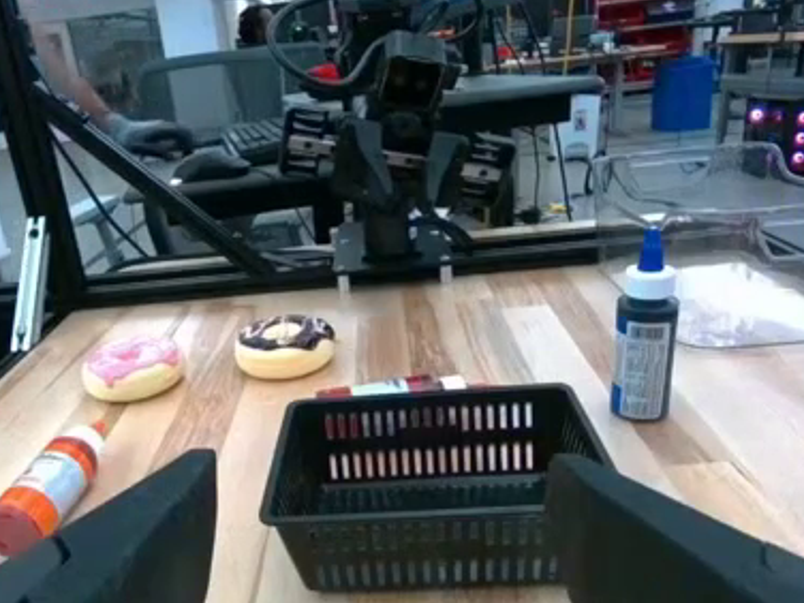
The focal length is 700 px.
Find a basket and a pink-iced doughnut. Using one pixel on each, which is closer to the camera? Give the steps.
Basket: at (407, 486), depth ≈ 39.4 cm
Pink-iced doughnut: at (131, 368), depth ≈ 54.5 cm
Comparison: 39.4 < 54.5
Closer: basket
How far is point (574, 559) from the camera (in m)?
0.096
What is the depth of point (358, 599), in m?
0.327
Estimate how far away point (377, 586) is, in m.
0.322
